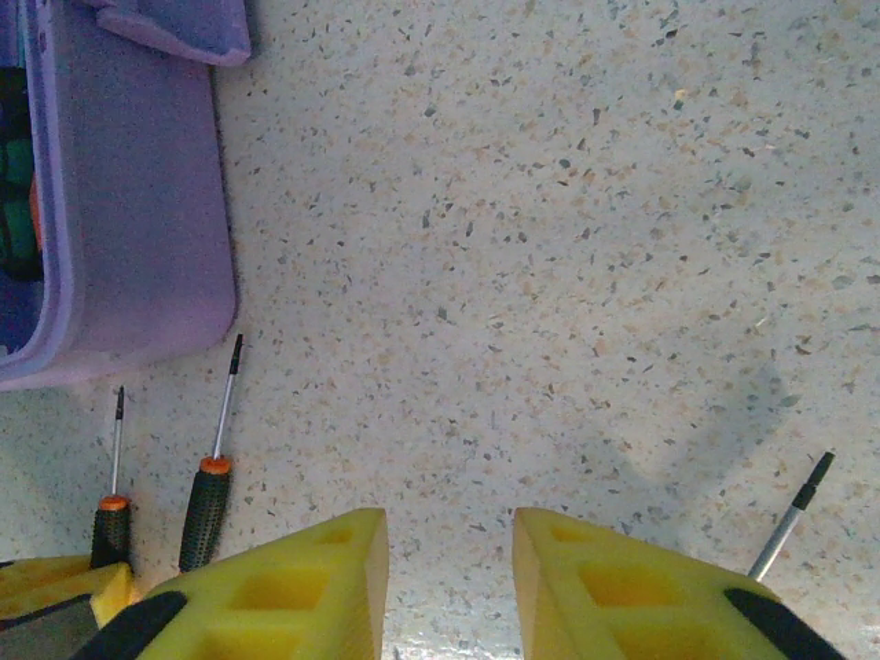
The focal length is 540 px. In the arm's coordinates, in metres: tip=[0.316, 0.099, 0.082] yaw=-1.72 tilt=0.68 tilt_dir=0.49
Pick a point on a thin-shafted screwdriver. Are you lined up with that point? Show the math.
Thin-shafted screwdriver: at (112, 535)
Spot straight below the gripper: (555, 468)
Error right in the image ≈ -0.197 m
Error up in the image ≈ -0.043 m
Image right, in the arm's axes = (cos(yaw), sin(yaw)) = (cos(-1.72), sin(-1.72)) = (-0.149, -0.989)
Image up, in the arm's axes = (-sin(yaw), cos(yaw)) = (0.989, -0.149)
Move = error right × image right + error up × image up = -0.197 × (-0.149, -0.989) + (-0.043) × (0.989, -0.149) = (-0.013, 0.201) m
New position = tip + move = (0.316, 0.099) + (-0.013, 0.201) = (0.303, 0.300) m
Distance to move = √((-0.013)² + 0.201²) = 0.201 m
Lined up (within 0.02 m)? 0.201 ≥ 0.02, so no
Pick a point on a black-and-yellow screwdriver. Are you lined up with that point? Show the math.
Black-and-yellow screwdriver: at (209, 495)
Spot straight below the gripper: (555, 468)
Error right in the image ≈ -0.131 m
Error up in the image ≈ -0.018 m
Image right, in the arm's axes = (cos(yaw), sin(yaw)) = (cos(-1.72), sin(-1.72)) = (-0.149, -0.989)
Image up, in the arm's axes = (-sin(yaw), cos(yaw)) = (0.989, -0.149)
Move = error right × image right + error up × image up = -0.131 × (-0.149, -0.989) + (-0.018) × (0.989, -0.149) = (0.002, 0.132) m
New position = tip + move = (0.316, 0.099) + (0.002, 0.132) = (0.318, 0.231) m
Distance to move = √(0.002² + 0.132²) = 0.132 m
Lined up (within 0.02 m)? 0.132 ≥ 0.02, so no
